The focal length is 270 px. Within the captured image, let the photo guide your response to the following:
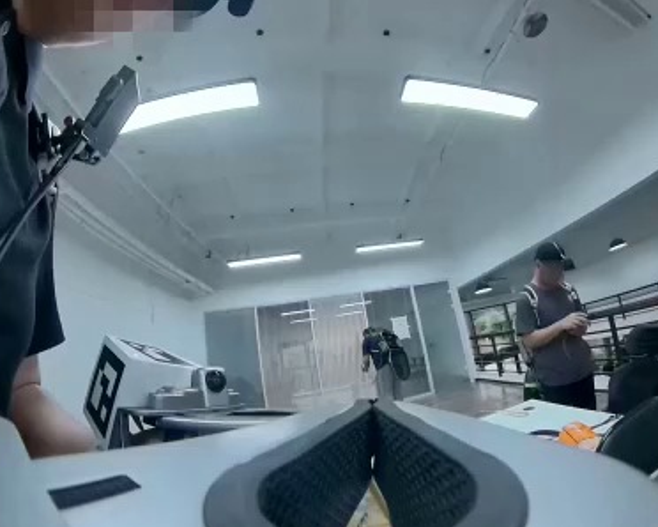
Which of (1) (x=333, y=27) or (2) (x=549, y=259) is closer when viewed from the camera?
(2) (x=549, y=259)

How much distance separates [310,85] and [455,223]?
4210mm

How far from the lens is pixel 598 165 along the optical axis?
1945mm

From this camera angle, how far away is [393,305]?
207.50 inches

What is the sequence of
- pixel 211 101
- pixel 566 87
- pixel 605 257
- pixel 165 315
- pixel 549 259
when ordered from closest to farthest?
pixel 549 259, pixel 211 101, pixel 566 87, pixel 165 315, pixel 605 257

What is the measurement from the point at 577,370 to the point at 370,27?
295.7 cm

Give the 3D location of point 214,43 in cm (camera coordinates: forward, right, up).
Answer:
(183.6, -101.3, 181.1)

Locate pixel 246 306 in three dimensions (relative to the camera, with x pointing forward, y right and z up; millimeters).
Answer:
(5194, -1616, -837)

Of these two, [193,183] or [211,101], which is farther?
[193,183]

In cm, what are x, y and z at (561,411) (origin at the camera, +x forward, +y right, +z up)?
(82.4, 101.0, -67.2)

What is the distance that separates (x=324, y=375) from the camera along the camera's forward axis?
480.5cm

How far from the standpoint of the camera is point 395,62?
7.058 ft

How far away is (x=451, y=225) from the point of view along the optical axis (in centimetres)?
541.0

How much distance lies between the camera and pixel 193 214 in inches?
170.10

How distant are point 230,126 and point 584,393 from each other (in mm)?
3889

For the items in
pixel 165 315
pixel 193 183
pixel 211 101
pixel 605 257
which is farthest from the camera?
pixel 605 257

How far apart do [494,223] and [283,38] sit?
13.320 ft

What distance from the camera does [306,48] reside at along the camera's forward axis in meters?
1.998

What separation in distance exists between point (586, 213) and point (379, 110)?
2.695m

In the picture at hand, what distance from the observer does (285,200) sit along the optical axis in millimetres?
4292

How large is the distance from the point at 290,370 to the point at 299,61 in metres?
4.702

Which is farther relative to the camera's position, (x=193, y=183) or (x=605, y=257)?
(x=605, y=257)

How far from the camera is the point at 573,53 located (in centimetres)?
167.1
